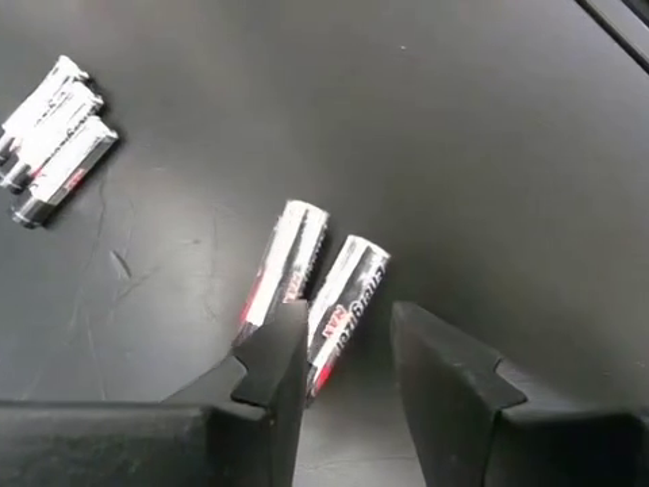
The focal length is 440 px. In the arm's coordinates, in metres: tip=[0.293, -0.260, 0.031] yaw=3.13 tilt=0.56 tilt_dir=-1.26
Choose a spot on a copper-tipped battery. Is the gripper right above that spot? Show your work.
Copper-tipped battery: pixel (294, 248)
Where the gripper would land: (358, 325)
Offset right in the image ~ -0.018 m
Offset up in the image ~ 0.023 m
Image right, in the arm's axes = (cos(yaw), sin(yaw)) = (cos(3.13), sin(3.13)) = (-1.000, 0.012)
Image up, in the arm's axes = (-sin(yaw), cos(yaw)) = (-0.012, -1.000)
Move = offset right * image right + offset up * image up = -0.018 * (-1.000, 0.012) + 0.023 * (-0.012, -1.000) = (0.018, -0.023) m
New position = tip + move = (0.293, -0.260) + (0.018, -0.023) = (0.311, -0.283) m
Distance to move = sqrt(0.018**2 + (-0.023)**2) = 0.029 m
Lined up (within 0.02 m)? 0.029 >= 0.02, so no
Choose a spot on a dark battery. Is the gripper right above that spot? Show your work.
Dark battery: pixel (80, 103)
Where the gripper would land: (358, 325)
Offset right in the image ~ -0.093 m
Offset up in the image ~ 0.076 m
Image right, in the arm's axes = (cos(yaw), sin(yaw)) = (cos(3.13), sin(3.13)) = (-1.000, 0.012)
Image up, in the arm's axes = (-sin(yaw), cos(yaw)) = (-0.012, -1.000)
Move = offset right * image right + offset up * image up = -0.093 * (-1.000, 0.012) + 0.076 * (-0.012, -1.000) = (0.092, -0.077) m
New position = tip + move = (0.293, -0.260) + (0.092, -0.077) = (0.385, -0.337) m
Distance to move = sqrt(0.092**2 + (-0.077)**2) = 0.120 m
Lined up (within 0.02 m)? 0.120 >= 0.02, so no
